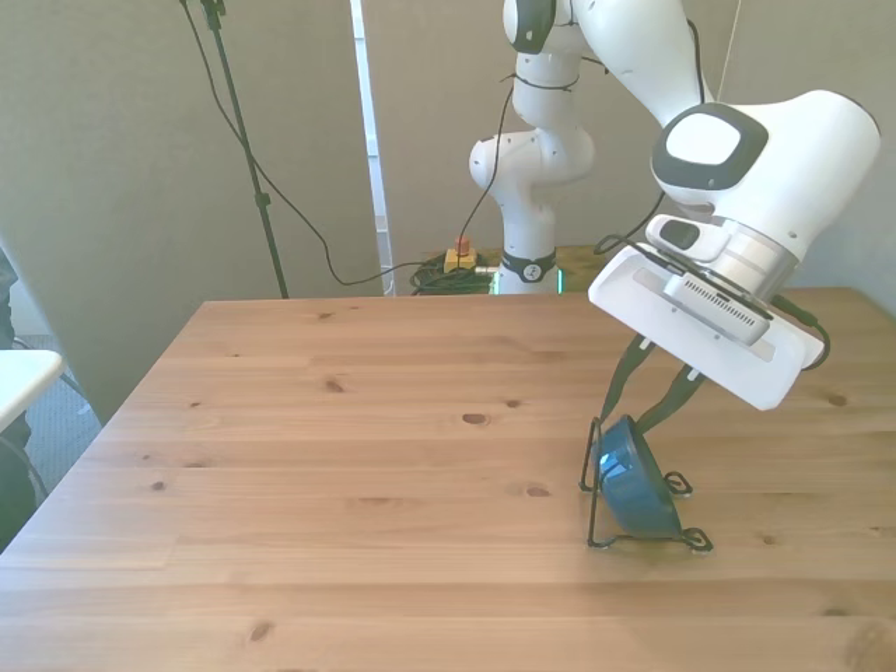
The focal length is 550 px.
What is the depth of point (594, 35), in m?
0.637
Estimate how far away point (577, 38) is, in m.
0.770
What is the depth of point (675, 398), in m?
0.516
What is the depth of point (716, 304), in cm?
49.5
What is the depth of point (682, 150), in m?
0.508
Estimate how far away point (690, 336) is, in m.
0.503
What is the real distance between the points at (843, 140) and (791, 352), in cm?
17.6
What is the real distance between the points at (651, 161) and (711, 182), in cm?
7.2
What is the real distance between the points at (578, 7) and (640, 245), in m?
0.360
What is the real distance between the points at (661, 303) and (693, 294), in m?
0.029
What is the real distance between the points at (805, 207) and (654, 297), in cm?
13.7
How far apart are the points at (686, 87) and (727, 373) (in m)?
0.356
